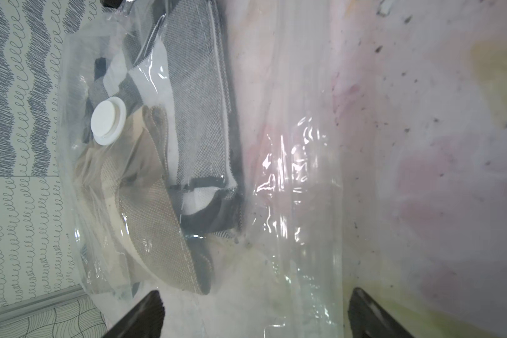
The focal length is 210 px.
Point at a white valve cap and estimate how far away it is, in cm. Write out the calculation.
Position in the image: (108, 118)
Edges: (101, 144), (114, 96)
Size in pixels = sqrt((114 - 101)^2 + (144 - 96)^2) = 50 px
Physical size: about 5.1 cm
Depth = focal length * physical size / size in pixels = 210 * 5.1 / 50 = 21.4 cm
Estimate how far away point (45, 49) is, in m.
0.427
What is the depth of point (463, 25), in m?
0.081
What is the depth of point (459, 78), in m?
0.083
